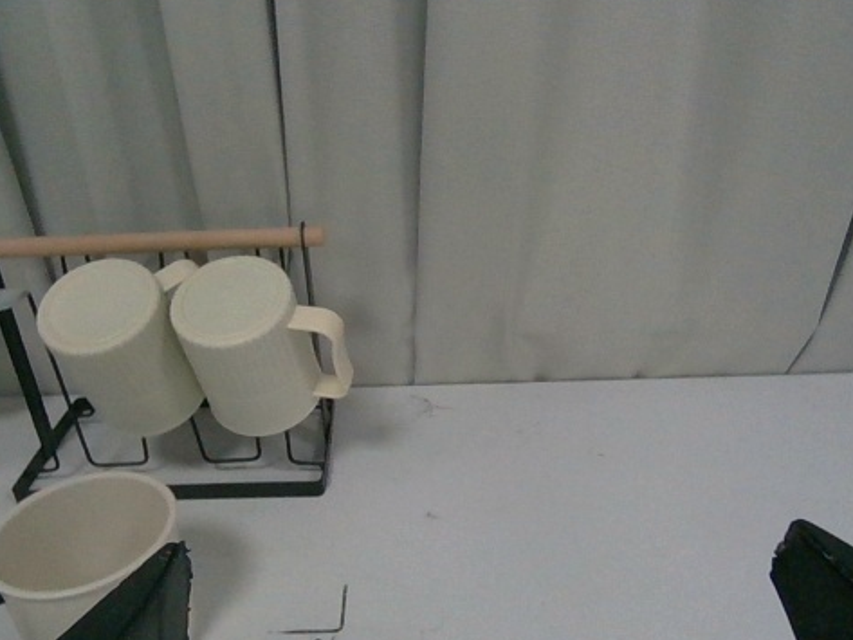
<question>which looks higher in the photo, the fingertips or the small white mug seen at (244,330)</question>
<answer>the small white mug seen at (244,330)</answer>
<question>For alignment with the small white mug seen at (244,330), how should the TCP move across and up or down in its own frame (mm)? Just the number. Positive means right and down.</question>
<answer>[-98, 114]</answer>
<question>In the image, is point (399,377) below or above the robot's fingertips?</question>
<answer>above</answer>
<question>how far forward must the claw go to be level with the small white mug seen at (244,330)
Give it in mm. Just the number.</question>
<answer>305</answer>
